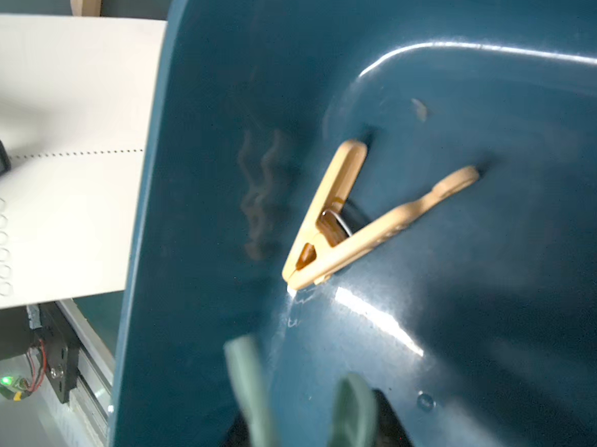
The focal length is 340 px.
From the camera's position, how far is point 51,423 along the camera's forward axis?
1.248 ft

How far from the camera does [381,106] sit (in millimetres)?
120

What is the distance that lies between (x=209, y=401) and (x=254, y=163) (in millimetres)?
99

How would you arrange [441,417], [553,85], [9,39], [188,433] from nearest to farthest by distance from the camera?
[553,85]
[441,417]
[188,433]
[9,39]

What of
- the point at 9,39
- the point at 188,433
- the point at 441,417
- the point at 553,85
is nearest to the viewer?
the point at 553,85

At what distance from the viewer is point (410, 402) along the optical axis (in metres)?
0.120

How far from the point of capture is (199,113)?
0.104 m

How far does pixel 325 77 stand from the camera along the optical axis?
4.78 inches

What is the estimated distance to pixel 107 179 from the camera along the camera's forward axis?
192mm

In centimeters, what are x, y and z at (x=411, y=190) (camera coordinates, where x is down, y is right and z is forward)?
(-1.1, 3.9, 11.6)

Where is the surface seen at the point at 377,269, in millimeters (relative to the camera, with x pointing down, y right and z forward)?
(16, 30, 126)

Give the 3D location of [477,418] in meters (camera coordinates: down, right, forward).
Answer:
(0.056, 0.055, 0.105)

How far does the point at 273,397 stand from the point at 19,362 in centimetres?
35.0

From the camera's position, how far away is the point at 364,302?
0.130 metres

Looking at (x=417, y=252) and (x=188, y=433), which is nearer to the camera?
(x=417, y=252)

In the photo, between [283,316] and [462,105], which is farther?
[283,316]

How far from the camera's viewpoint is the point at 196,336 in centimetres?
13.6

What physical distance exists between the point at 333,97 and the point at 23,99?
0.165m

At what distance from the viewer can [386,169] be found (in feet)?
0.397

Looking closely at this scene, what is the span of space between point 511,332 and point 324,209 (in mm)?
70

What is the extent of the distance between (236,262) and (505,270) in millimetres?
93

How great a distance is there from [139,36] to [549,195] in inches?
8.37

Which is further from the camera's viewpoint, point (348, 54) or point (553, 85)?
point (348, 54)
